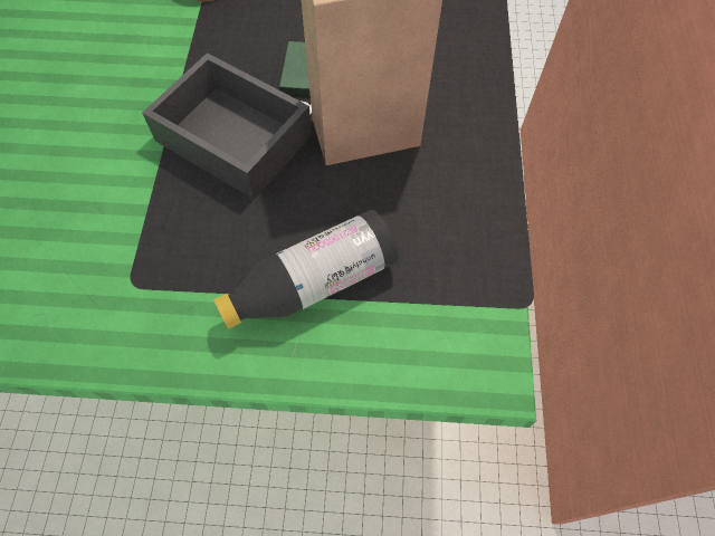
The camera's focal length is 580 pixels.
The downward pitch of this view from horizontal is 63°.
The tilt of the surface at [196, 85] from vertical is 0°.
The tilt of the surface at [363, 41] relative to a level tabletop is 90°.
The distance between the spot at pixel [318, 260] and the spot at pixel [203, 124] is 25.5 cm.
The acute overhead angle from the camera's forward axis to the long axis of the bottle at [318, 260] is 61°.
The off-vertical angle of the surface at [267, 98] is 0°.
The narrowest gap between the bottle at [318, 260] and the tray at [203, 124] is 9.1 cm.
